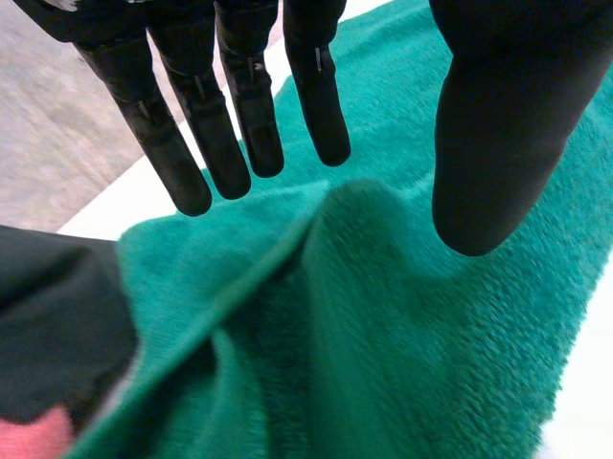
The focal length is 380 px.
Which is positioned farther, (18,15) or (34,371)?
(18,15)

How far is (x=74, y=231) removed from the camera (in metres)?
0.488

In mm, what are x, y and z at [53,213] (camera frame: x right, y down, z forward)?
(-363, -27, 531)

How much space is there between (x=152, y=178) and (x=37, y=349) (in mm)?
341

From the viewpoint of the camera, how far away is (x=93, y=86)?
544 mm

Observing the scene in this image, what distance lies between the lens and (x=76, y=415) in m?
0.169

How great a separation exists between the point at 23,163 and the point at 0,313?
1.438 ft

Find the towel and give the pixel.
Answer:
[402, 335]

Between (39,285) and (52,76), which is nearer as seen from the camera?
(39,285)

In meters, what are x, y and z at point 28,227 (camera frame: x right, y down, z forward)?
(-0.385, -0.008, 0.514)

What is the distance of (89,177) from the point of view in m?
0.557

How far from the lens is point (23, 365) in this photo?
0.160 metres

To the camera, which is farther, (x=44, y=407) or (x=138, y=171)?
(x=138, y=171)

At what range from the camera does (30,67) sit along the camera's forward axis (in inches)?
19.40

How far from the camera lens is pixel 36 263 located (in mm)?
178

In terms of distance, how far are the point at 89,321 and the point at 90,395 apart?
0.117ft

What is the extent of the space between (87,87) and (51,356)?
49.8 centimetres

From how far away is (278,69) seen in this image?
1.884 feet
